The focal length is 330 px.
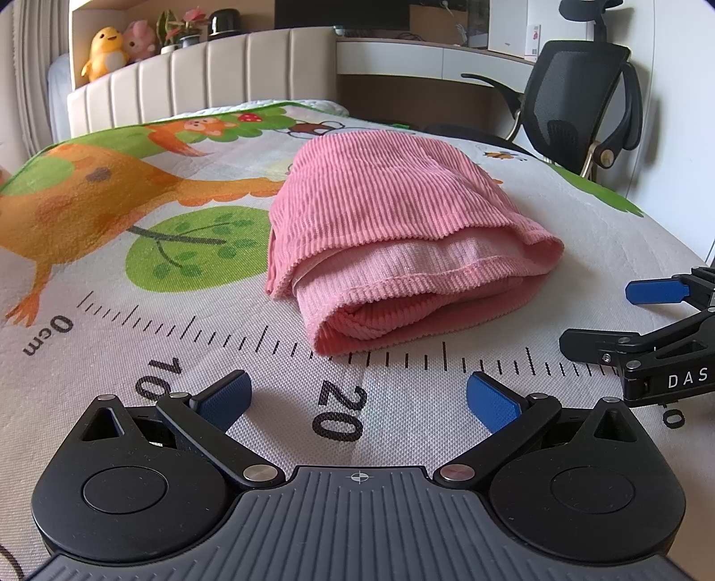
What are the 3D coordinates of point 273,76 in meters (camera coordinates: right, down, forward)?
(-0.356, -0.914, 1.161)

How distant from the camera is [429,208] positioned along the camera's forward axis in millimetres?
198

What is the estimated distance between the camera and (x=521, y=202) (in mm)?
338

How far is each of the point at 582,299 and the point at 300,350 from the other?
0.204 meters

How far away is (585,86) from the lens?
68.5 cm

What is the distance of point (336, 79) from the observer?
1225 mm

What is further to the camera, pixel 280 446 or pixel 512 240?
pixel 512 240

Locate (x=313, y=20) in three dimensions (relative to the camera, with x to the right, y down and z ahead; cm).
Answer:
(-23.1, -141.8, 129.7)

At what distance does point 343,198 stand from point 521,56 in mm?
1677

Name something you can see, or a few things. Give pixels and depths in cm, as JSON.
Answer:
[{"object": "black office chair", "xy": [576, 103], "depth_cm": 74.4}, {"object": "printed bed mat", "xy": [133, 277], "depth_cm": 22.0}, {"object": "pink ribbed garment", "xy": [393, 233], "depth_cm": 18.5}]

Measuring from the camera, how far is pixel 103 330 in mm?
172

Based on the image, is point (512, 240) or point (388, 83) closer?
point (512, 240)

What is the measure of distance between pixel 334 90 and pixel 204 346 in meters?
1.387

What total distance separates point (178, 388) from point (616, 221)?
468mm

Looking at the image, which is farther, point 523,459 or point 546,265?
point 546,265

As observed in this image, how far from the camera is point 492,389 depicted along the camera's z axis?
0.116 meters

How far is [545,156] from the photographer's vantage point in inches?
40.55

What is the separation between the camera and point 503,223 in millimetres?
193
